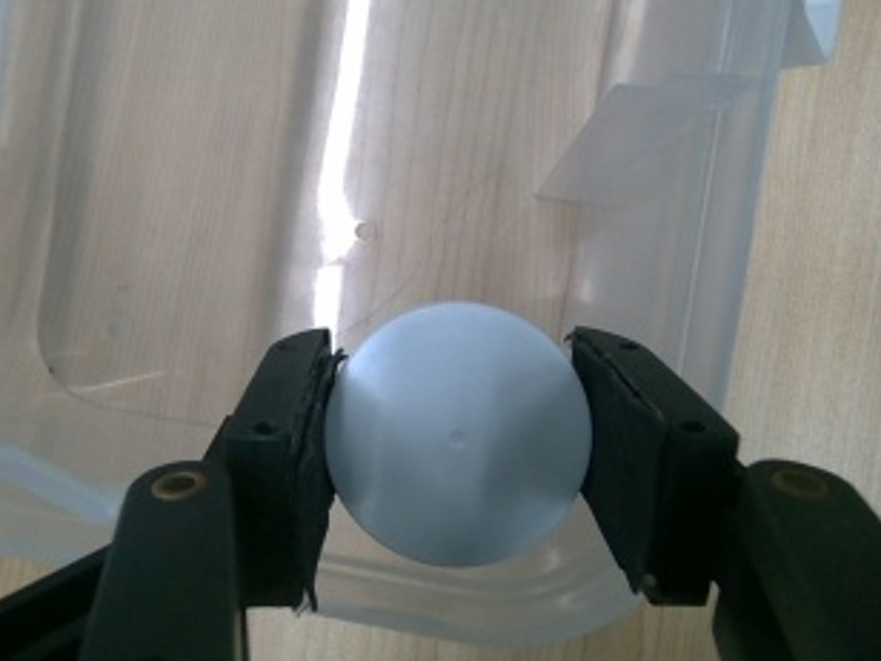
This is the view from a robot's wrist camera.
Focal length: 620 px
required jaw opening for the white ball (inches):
1.5
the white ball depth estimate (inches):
3.4
